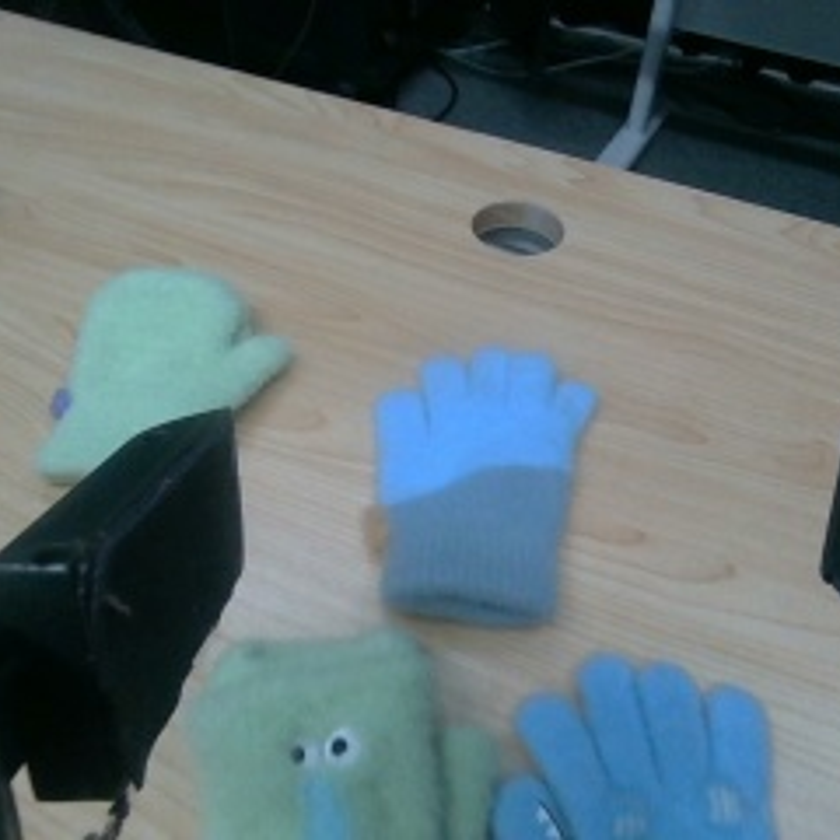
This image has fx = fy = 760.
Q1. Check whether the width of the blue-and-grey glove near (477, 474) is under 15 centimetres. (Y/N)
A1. Y

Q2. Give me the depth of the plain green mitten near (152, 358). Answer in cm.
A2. Estimated at 30.3 centimetres.

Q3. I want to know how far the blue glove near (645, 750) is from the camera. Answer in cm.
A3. Estimated at 22.2 centimetres.

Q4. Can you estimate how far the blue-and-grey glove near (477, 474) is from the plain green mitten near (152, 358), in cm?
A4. I'd say 13.8 centimetres.

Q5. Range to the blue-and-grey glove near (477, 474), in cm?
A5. It's roughly 28.2 centimetres from the lens.

